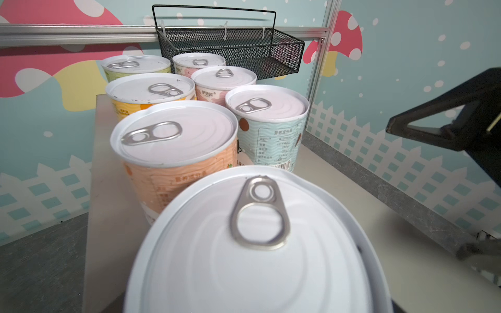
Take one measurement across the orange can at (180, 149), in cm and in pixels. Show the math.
Physical span ~ 6.9 cm
Endpoints: (128, 175), (236, 123)
Span in the image = sqrt((236 - 128)**2 + (175 - 123)**2) = 120 px
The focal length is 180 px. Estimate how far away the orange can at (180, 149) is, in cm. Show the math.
Distance from the camera = focal length * physical span / span in the image = 180 * 6.9 / 120 = 10.3 cm
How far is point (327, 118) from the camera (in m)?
0.884
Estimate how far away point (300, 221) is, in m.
0.068
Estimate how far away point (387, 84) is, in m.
0.640
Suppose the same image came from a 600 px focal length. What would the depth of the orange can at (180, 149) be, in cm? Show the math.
Distance from the camera = focal length * physical span / span in the image = 600 * 6.9 / 120 = 34.5 cm
